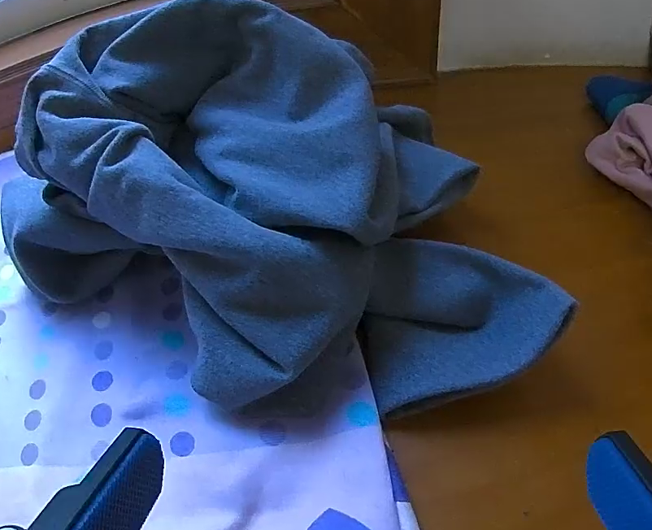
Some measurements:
The surface at (230,213) vs the surface at (107,393): is the first one nearer the camera?
a. Yes
b. No
a. Yes
Depth reading at the crumpled grey-blue garment seen at (245,206)?
a. 40.0cm
b. 117.3cm
c. 23.3cm
d. 68.5cm
c. 23.3cm
Which is further into the scene, the surface at (255,289) or the surface at (84,362)?
a. the surface at (255,289)
b. the surface at (84,362)
b. the surface at (84,362)
Tell me whether the surface at (624,174) is closer to the camera than the surface at (364,467).
a. No
b. Yes
a. No
Can you measure the surface at (255,289) to the crumpled grey-blue garment seen at (245,206)?
a. 8.3cm
b. 2.1cm
c. 4.2cm
c. 4.2cm
What distance separates the surface at (132,152) from the camera?
a. 4.5cm
b. 7.7cm
c. 23.1cm
d. 13.4cm
c. 23.1cm
